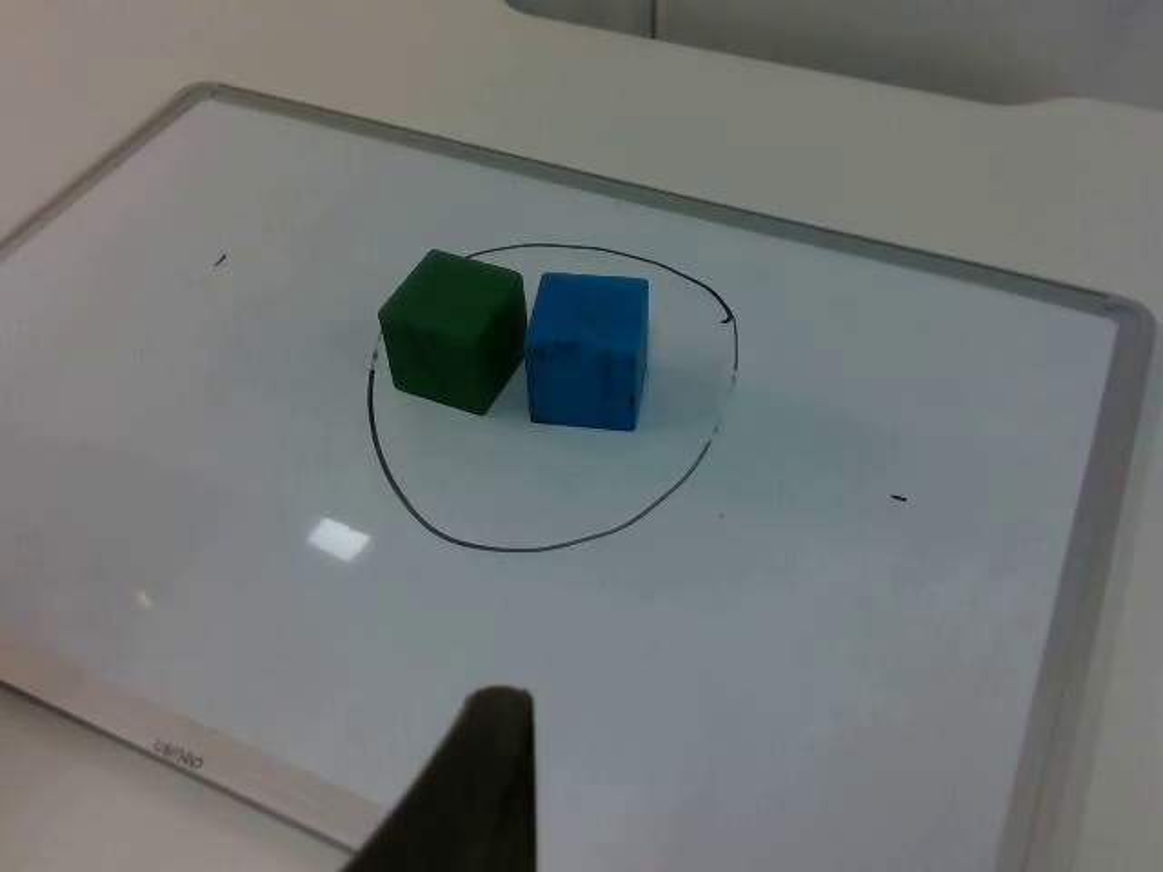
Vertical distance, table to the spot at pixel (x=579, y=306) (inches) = 2.2
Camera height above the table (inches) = 14.7
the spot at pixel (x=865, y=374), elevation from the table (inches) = 0.0
